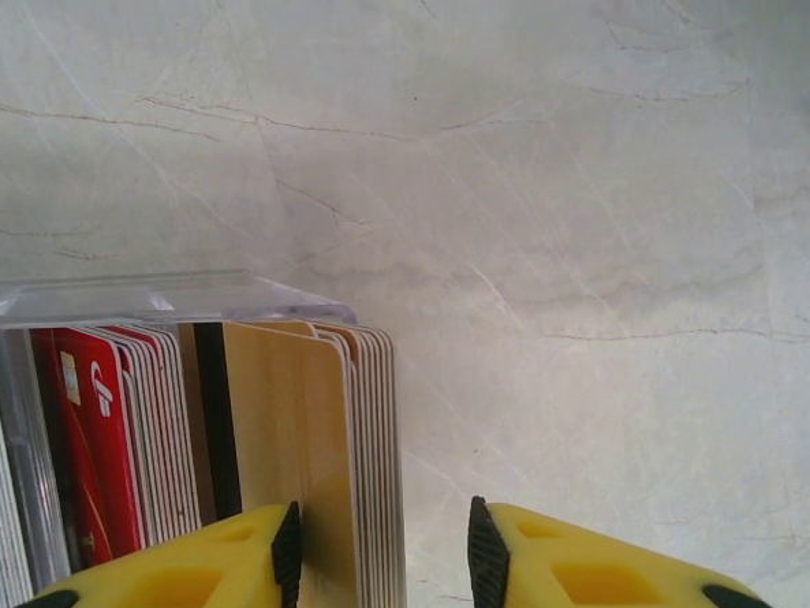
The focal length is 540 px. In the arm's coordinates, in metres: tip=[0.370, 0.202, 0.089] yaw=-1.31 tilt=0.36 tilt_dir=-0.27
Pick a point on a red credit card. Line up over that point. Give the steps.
Red credit card: at (93, 396)
Where the gripper would land: (386, 532)
Gap right in the image ≈ -0.051 m
Gap up in the image ≈ 0.023 m
Image right, in the arm's axes = (cos(yaw), sin(yaw)) = (cos(-1.31), sin(-1.31)) = (0.258, -0.966)
Image up, in the arm's axes = (-sin(yaw), cos(yaw)) = (0.966, 0.258)
Move = gap right * image right + gap up * image up = -0.051 * (0.258, -0.966) + 0.023 * (0.966, 0.258) = (0.009, 0.055) m
New position = tip + move = (0.370, 0.202) + (0.009, 0.055) = (0.379, 0.257) m
Distance to move = sqrt(0.009^2 + 0.055^2) = 0.056 m
Already lined up (within 0.02 m)? 0.056 >= 0.02, so no
